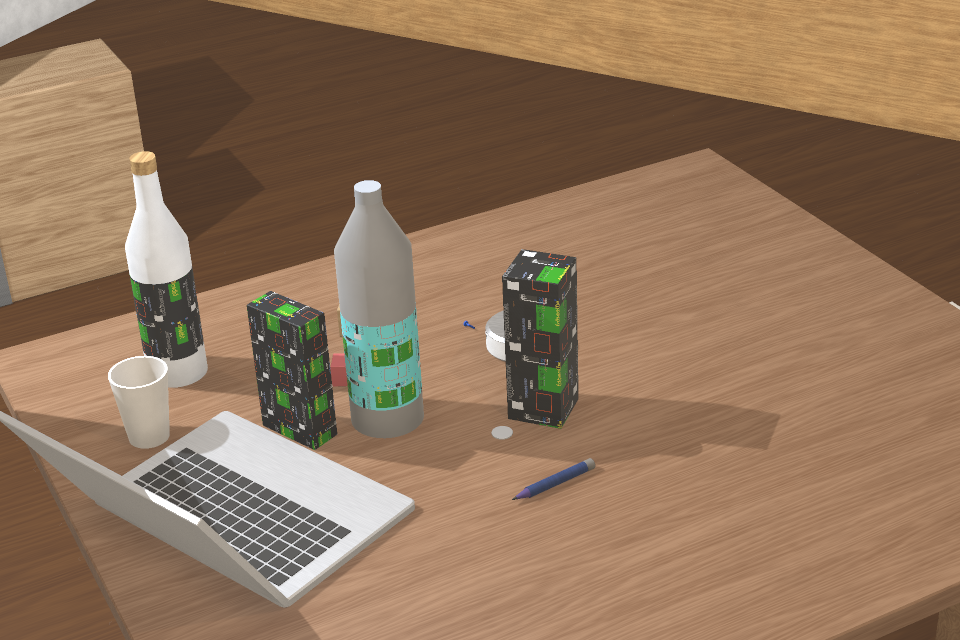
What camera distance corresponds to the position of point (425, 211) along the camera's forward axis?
4.17 m

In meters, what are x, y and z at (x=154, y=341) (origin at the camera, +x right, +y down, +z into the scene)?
(-0.401, 0.026, 2.041)

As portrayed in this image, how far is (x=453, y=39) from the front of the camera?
16.634 feet

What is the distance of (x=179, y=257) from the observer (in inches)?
78.50

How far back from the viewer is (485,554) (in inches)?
69.78

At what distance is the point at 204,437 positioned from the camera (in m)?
1.96

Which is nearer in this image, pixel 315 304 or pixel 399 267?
pixel 399 267

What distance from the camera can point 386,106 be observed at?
15.489 feet

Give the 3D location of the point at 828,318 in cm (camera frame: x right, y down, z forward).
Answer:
(45.1, -0.2, 214.7)

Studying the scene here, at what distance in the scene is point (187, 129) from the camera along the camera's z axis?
15.243ft

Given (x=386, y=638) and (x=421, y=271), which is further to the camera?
(x=421, y=271)

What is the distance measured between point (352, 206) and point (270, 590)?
2.59 meters

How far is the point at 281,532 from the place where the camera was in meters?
1.80

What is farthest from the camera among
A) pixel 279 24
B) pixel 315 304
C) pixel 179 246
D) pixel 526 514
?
pixel 279 24

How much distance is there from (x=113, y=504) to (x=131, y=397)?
16.2 centimetres

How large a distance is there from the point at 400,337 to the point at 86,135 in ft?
6.80

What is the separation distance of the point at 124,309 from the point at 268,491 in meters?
2.05
